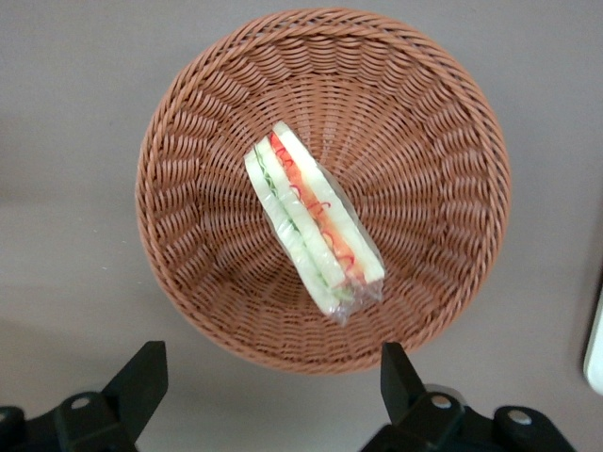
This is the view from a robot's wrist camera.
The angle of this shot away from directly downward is 15°.
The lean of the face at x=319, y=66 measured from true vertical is 24°.
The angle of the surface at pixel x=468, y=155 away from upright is 27°.
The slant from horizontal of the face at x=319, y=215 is 38°.
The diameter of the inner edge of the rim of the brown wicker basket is 27.1 centimeters.
